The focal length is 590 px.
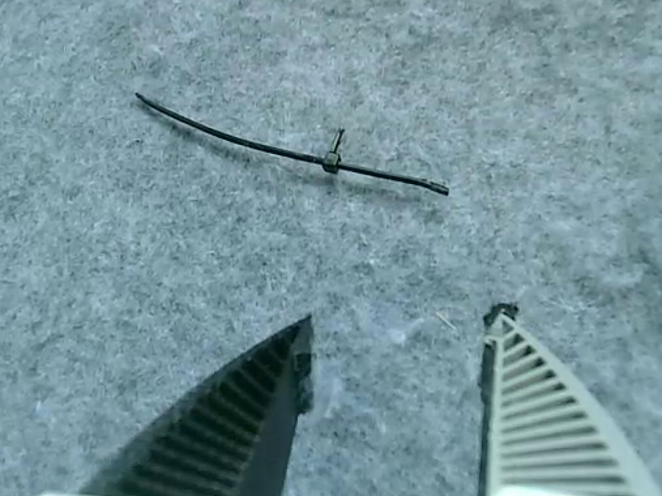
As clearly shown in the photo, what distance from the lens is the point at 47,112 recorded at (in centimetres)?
20.4

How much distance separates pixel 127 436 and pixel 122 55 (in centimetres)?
12.6

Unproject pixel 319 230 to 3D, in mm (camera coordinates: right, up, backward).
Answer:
(-3, 5, -168)

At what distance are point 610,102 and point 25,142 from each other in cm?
18.5

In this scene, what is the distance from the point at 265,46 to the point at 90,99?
0.063m

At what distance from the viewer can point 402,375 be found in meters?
0.152

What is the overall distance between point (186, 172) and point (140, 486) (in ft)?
0.383

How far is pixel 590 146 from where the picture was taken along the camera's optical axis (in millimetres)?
157

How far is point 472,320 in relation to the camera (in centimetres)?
15.2

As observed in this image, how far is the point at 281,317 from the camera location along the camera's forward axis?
16.4cm

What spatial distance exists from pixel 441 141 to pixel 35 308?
5.24 inches

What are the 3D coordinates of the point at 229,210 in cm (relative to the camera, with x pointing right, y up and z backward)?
(-3.1, 1.1, -17.7)

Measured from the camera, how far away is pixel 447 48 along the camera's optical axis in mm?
175

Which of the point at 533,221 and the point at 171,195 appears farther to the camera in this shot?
the point at 171,195

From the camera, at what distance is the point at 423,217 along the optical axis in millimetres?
162

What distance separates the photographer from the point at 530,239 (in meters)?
0.154

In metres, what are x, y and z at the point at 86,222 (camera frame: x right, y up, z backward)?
(-0.078, 0.008, -0.188)

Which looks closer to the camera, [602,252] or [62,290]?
[602,252]

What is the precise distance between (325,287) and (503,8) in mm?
97

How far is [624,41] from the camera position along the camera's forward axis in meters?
0.163
